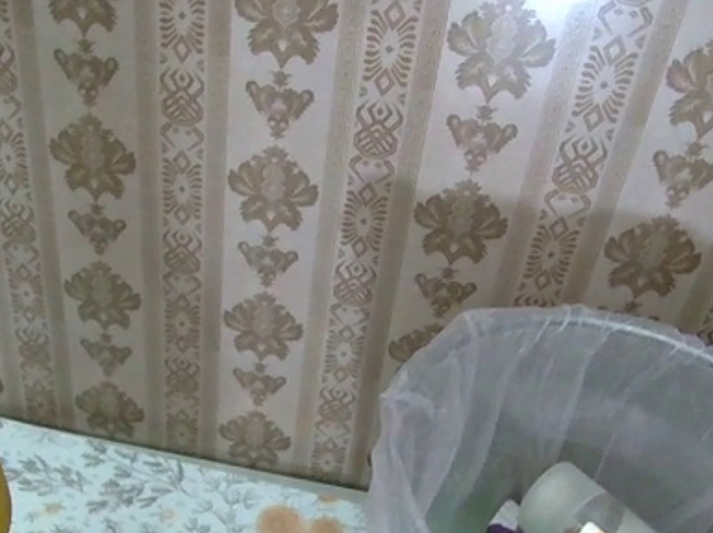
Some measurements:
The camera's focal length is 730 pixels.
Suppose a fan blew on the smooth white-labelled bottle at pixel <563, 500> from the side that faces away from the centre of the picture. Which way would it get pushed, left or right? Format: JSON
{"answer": "left"}
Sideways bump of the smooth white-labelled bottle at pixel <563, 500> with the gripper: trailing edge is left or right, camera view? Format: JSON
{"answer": "left"}
